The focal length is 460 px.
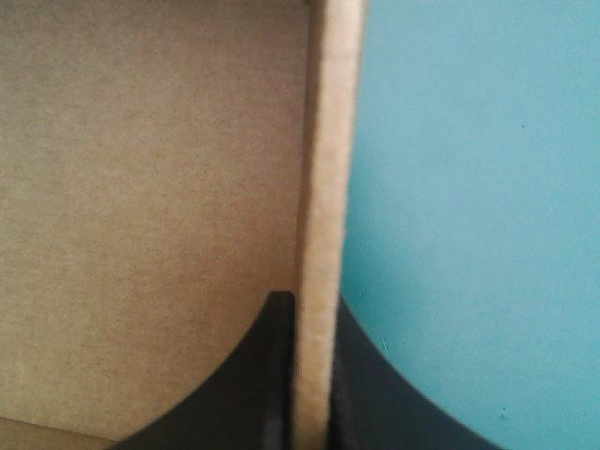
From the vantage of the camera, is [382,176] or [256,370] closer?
[256,370]

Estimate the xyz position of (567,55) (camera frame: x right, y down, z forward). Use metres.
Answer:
(0.167, -0.092, 0.291)

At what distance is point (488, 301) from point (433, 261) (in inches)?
1.55

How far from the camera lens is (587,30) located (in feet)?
0.96

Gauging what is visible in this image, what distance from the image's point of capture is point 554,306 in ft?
0.91

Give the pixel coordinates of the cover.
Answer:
(159, 187)

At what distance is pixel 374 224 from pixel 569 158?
12.4 centimetres

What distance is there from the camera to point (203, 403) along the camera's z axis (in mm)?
70

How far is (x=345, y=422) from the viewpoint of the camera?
0.07 metres

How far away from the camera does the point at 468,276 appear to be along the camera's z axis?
11.15 inches

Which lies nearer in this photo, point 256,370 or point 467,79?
point 256,370

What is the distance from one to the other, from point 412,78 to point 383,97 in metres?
0.02

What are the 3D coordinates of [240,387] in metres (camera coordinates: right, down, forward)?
(-0.010, 0.030, 0.076)

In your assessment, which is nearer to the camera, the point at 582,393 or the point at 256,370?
the point at 256,370

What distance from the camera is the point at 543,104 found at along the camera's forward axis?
11.40 inches

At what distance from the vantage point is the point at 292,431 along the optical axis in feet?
0.27

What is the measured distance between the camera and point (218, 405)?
70 mm

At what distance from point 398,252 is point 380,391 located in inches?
8.66
